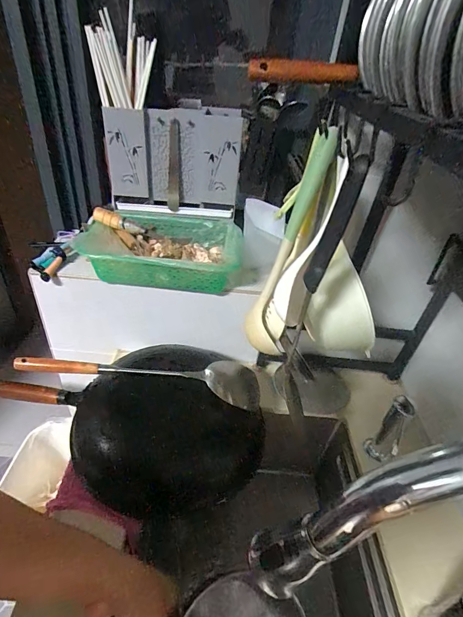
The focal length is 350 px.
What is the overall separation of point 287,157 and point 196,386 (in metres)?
0.389

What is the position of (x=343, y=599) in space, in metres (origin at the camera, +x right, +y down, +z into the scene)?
(0.184, 0.480, 0.562)

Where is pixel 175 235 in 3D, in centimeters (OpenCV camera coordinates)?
(-10.2, -13.1, 63.3)

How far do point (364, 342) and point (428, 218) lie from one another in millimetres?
215

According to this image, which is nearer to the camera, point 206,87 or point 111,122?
point 111,122

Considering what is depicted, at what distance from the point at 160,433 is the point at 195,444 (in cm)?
5.5

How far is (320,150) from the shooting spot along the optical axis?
1.161 ft

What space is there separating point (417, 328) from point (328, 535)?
0.484 metres

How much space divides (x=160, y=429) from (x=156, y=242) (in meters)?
0.308

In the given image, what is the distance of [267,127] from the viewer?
53.6 cm

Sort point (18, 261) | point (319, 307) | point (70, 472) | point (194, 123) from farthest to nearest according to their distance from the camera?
point (18, 261) → point (194, 123) → point (70, 472) → point (319, 307)

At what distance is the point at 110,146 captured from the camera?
55.6 cm

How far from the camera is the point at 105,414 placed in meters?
0.506

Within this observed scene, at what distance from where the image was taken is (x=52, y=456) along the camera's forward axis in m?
0.640

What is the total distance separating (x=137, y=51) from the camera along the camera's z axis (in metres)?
0.464

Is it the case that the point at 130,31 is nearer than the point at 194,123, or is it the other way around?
the point at 130,31

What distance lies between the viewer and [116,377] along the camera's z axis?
0.513 meters

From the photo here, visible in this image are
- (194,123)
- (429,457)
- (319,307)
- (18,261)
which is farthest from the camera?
(18,261)

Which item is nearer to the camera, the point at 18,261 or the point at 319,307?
the point at 319,307

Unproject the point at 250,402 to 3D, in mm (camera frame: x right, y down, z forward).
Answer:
(28, 143, 527)

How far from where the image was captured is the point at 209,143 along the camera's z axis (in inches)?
21.79

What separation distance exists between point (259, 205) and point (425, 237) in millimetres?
253

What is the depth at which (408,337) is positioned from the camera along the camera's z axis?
629 mm
